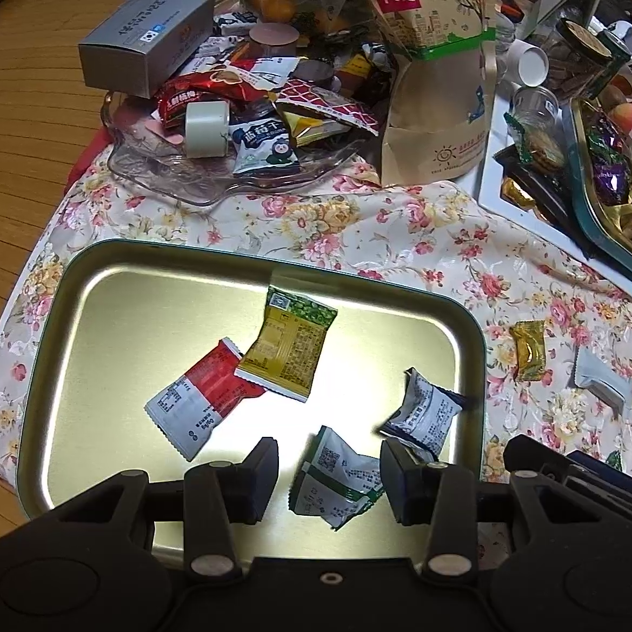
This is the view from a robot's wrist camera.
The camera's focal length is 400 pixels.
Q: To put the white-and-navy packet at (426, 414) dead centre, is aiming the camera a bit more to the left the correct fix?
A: no
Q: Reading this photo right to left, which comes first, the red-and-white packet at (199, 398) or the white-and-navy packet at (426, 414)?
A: the white-and-navy packet
